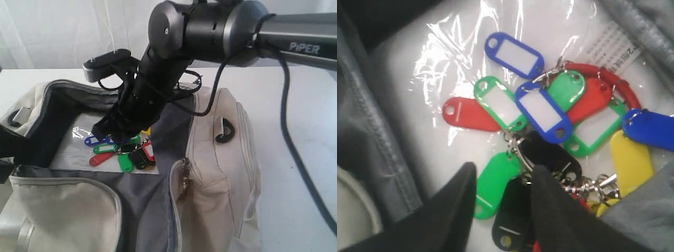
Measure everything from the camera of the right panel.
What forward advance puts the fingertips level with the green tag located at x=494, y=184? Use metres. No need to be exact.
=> ~0.04 m
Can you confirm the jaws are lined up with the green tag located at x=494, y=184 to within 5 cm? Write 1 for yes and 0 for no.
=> 1
